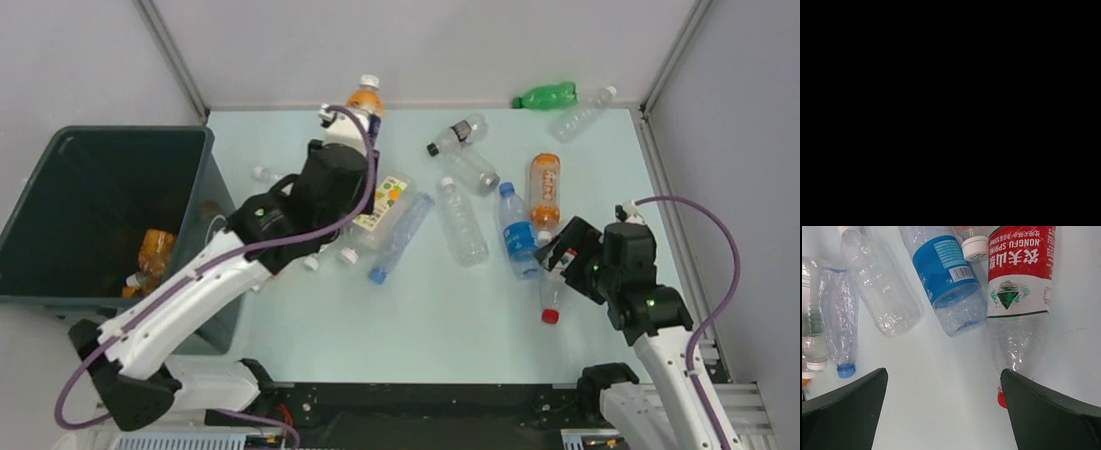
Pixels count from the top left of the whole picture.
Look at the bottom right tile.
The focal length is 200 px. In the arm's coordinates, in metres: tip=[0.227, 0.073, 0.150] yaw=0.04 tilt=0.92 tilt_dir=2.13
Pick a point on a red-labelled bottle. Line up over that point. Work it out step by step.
Red-labelled bottle: pixel (1016, 271)
Where the gripper would land: (989, 354)
Offset right in the picture ≈ 0.034 m
Offset up in the picture ≈ 0.082 m
Picture right, in the arm's axes = (cos(yaw), sin(yaw)) = (cos(0.04), sin(0.04)) = (0.999, 0.040)
Picture up, in the arm's axes = (-sin(yaw), cos(yaw)) = (-0.040, 0.999)
Move = offset right · picture right + offset up · picture up = 0.034 · (0.999, 0.040) + 0.082 · (-0.040, 0.999) = (0.031, 0.083) m
New position = tip + move = (0.227, 0.073) + (0.031, 0.083) = (0.258, 0.156) m
Length of the move = √(0.031² + 0.083²) = 0.089 m
Already lined up (within 0.02 m)? 0.089 ≥ 0.02, so no
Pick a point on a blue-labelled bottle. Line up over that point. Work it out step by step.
Blue-labelled bottle: pixel (945, 263)
Where the gripper would land: (989, 354)
Offset right in the picture ≈ -0.044 m
Offset up in the picture ≈ 0.101 m
Picture right, in the arm's axes = (cos(yaw), sin(yaw)) = (cos(0.04), sin(0.04)) = (0.999, 0.040)
Picture up, in the arm's axes = (-sin(yaw), cos(yaw)) = (-0.040, 0.999)
Move = offset right · picture right + offset up · picture up = -0.044 · (0.999, 0.040) + 0.101 · (-0.040, 0.999) = (-0.048, 0.099) m
New position = tip + move = (0.227, 0.073) + (-0.048, 0.099) = (0.179, 0.172) m
Length of the move = √((-0.048)² + 0.099²) = 0.110 m
Already lined up (within 0.02 m)? 0.110 ≥ 0.02, so no
